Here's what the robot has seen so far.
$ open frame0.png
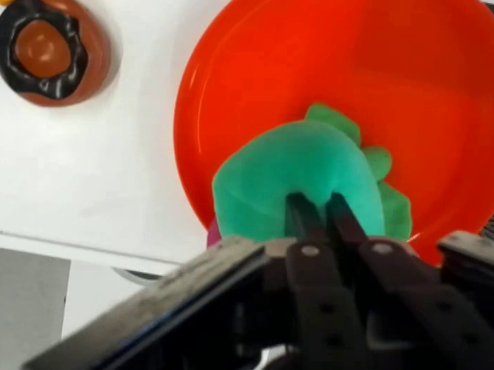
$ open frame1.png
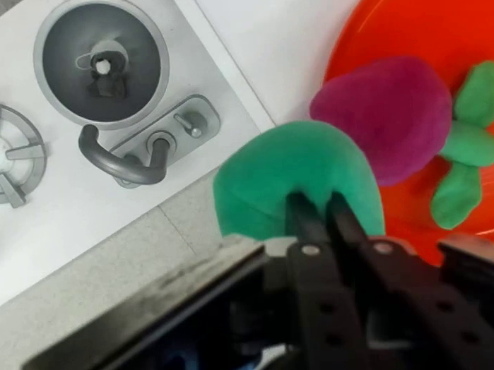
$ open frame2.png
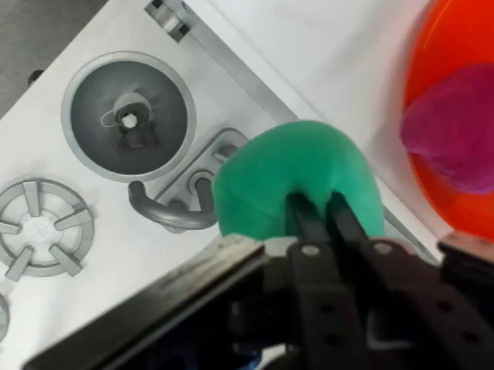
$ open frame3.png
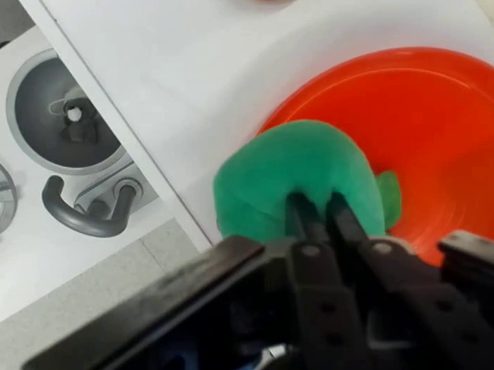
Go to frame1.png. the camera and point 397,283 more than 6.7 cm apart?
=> Yes.
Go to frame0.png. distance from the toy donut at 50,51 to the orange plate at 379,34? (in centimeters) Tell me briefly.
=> About 17.0 cm, straight-line.
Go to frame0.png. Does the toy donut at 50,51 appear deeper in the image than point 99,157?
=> No.
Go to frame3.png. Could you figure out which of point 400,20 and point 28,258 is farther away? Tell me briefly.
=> Point 28,258 is the more distant one.
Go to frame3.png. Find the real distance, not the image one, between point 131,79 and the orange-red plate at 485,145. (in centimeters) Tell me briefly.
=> Looks like 20.1 cm.
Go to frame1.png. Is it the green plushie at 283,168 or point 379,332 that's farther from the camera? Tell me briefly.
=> The green plushie at 283,168 is further.
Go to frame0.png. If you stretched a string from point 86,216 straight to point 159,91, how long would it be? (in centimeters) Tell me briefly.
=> About 8.6 cm.
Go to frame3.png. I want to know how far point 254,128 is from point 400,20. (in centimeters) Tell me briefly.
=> Estimated: 9.6 cm.
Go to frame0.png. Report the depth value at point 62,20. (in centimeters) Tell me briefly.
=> Point 62,20 sits about 25.1 cm away.
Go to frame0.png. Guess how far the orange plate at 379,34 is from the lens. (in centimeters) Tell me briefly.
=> Looks like 27.6 cm.
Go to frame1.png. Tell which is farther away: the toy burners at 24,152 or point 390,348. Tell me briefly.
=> The toy burners at 24,152 is further away.
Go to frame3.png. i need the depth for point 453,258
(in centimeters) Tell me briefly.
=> Approximately 12.4 cm.
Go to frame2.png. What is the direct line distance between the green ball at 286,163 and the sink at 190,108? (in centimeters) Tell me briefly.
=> My estimate is 49.3 cm.
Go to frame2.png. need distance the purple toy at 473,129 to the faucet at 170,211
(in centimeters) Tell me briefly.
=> Approximately 32.8 cm.
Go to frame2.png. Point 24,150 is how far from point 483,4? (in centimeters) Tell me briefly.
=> ~53.1 cm
